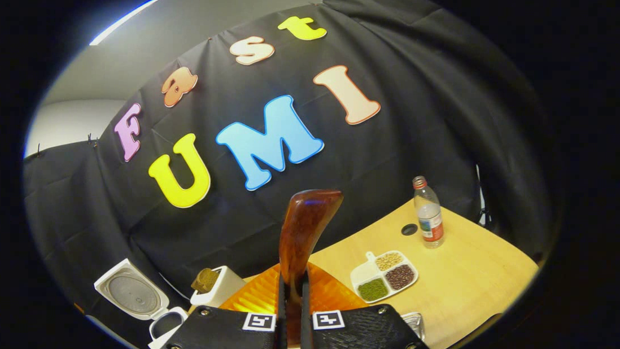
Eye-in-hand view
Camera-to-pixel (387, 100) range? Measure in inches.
26.5 inches
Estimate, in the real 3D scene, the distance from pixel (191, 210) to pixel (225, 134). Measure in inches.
17.7 inches
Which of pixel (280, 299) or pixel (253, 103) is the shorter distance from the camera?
pixel (280, 299)
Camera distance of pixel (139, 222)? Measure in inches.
27.4 inches
